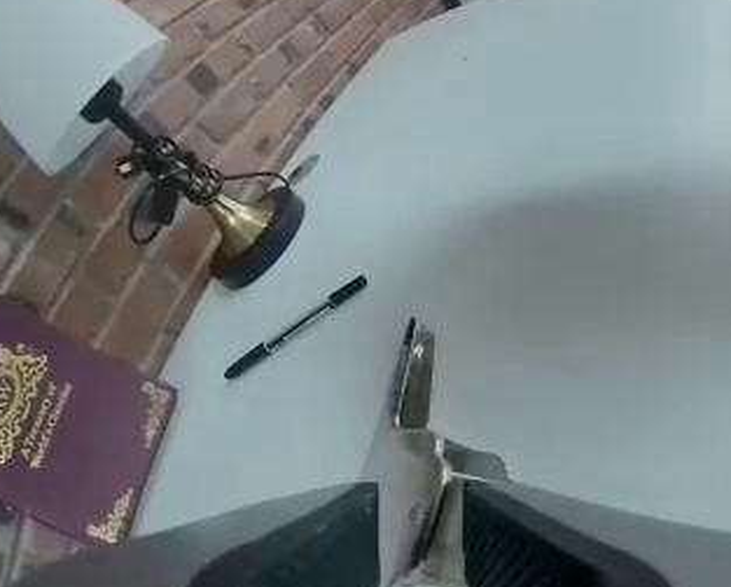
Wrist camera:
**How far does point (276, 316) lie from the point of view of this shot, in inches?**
11.5 in

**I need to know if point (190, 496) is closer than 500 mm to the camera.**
yes

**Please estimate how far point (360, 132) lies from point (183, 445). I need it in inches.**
15.6 in

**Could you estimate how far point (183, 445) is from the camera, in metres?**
0.272 m

